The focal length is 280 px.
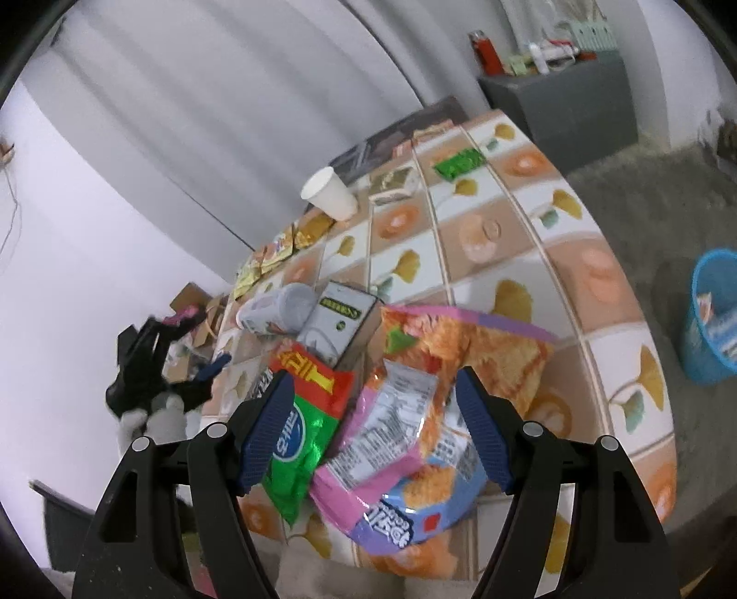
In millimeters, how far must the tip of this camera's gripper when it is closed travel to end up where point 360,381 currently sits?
145

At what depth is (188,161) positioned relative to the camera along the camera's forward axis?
951mm

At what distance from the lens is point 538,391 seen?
16.9 cm

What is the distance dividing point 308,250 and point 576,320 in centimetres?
43.7

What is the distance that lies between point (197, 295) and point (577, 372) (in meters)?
1.522

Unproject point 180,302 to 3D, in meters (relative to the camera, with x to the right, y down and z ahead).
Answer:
(-1.036, -0.019, 1.250)

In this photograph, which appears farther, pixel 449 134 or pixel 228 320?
pixel 228 320

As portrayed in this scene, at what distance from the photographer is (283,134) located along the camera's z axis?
37.48 inches

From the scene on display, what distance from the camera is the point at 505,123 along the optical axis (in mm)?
353

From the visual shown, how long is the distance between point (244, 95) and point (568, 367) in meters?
1.235

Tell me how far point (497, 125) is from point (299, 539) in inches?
24.27

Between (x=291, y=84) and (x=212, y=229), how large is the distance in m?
0.804

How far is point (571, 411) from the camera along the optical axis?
0.147 meters

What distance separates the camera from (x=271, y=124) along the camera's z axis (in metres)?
0.906

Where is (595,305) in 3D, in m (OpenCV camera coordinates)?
(0.171, 0.000, 0.171)

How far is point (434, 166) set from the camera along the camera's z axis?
0.374 meters

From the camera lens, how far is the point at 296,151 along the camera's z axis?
1.023 m

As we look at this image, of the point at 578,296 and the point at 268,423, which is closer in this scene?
the point at 268,423

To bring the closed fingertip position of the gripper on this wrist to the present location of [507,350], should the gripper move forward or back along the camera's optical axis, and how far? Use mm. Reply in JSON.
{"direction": "forward", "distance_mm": 53}

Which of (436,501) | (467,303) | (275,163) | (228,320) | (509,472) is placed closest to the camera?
(509,472)

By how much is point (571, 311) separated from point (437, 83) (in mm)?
1006

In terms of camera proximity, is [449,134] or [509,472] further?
[449,134]

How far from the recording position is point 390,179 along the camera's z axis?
409 millimetres

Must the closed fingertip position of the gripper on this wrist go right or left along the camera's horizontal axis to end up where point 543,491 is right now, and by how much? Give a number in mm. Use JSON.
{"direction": "right", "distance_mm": 41}

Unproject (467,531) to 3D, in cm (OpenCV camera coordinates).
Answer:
(6.4, 15.6, 14.2)

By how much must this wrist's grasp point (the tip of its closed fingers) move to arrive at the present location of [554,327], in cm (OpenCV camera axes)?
(13.5, -2.0, 5.6)

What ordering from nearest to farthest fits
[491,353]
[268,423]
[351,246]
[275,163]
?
[268,423] < [491,353] < [351,246] < [275,163]
